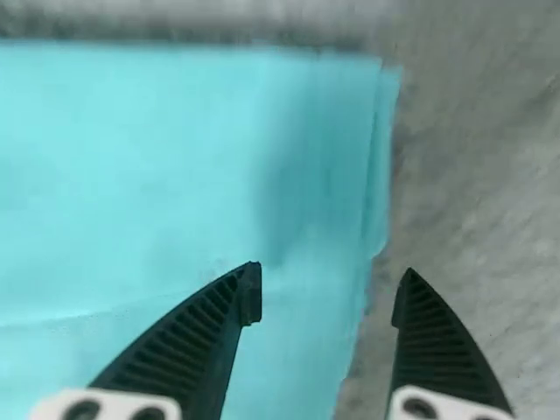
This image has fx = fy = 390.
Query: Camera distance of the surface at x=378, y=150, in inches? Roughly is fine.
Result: ~6 in
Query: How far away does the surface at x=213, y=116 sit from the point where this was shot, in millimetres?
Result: ~141 mm
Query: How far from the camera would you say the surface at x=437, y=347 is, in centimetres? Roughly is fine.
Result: ~9 cm
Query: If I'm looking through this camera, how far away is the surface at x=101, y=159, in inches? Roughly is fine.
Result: ~6 in
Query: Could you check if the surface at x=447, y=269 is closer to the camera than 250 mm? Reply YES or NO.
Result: YES
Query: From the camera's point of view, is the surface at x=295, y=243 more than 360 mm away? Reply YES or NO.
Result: NO
